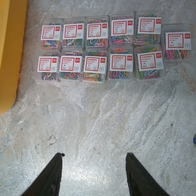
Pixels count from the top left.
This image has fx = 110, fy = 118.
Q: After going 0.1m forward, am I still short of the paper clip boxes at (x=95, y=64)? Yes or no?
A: yes
